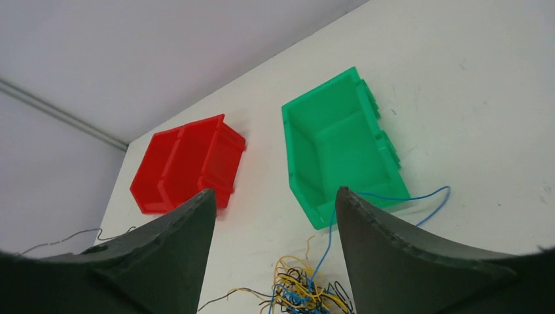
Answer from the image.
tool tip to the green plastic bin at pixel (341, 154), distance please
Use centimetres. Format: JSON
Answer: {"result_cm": 28.7}
